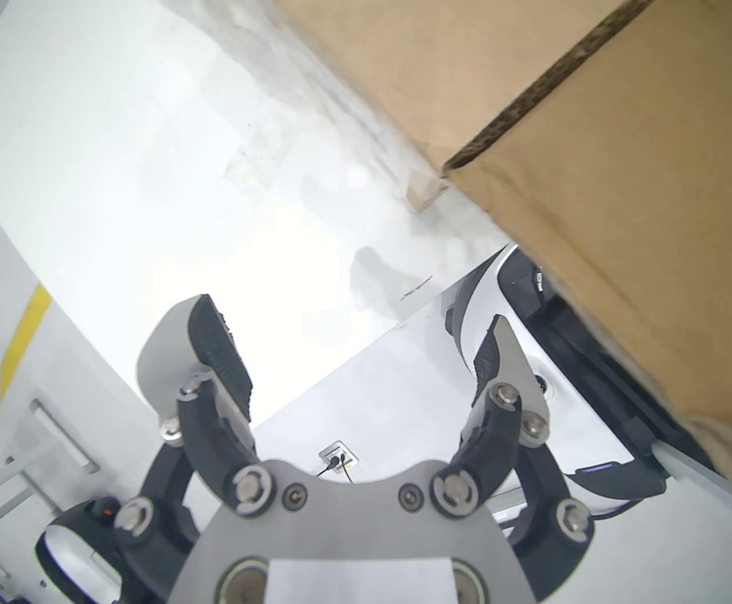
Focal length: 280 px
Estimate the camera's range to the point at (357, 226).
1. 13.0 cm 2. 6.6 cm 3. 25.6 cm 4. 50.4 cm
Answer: 3. 25.6 cm
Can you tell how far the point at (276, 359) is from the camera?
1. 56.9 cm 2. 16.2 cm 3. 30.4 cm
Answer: 3. 30.4 cm
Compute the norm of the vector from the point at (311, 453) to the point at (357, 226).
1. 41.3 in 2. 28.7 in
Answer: 1. 41.3 in
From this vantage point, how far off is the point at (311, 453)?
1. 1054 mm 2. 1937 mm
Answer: 1. 1054 mm
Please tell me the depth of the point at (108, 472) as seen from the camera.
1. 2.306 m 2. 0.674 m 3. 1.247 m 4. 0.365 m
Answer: 3. 1.247 m
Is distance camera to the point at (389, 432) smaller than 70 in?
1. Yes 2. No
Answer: 1. Yes
